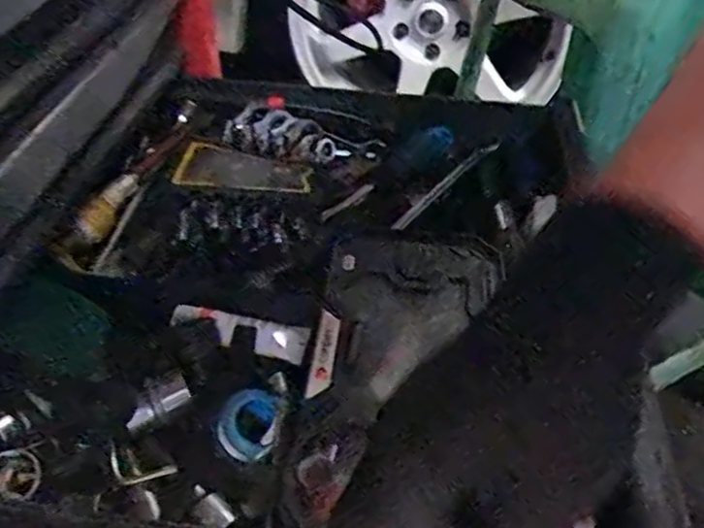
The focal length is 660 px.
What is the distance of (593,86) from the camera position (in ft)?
1.739

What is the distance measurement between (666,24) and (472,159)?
0.179 m

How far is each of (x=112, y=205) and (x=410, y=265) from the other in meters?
0.240

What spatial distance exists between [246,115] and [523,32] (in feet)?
2.234

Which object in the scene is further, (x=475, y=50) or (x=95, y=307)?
(x=475, y=50)

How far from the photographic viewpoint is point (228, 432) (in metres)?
0.363

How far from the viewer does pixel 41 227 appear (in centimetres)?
46.8

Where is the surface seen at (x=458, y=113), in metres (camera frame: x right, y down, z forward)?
(0.098, -0.139, 0.604)

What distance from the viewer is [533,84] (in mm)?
1148

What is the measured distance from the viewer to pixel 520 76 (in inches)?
44.78

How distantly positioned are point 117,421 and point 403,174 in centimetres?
32.0

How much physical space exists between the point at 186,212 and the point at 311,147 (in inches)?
6.06

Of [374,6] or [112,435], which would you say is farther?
[374,6]

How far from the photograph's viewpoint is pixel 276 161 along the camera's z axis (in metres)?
0.547

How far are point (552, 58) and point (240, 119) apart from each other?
0.738 meters

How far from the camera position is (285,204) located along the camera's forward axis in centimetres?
49.9

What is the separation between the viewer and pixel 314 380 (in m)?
0.364

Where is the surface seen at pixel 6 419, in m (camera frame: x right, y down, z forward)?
(-0.197, 0.089, 0.374)

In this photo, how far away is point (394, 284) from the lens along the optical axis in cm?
42.4

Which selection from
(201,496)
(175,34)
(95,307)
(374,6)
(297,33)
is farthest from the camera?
(374,6)

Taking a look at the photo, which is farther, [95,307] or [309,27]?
[309,27]

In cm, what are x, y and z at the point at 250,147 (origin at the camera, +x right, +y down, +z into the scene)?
(-8.8, -10.1, 56.7)

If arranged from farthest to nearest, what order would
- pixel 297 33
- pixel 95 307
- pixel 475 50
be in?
pixel 297 33, pixel 475 50, pixel 95 307
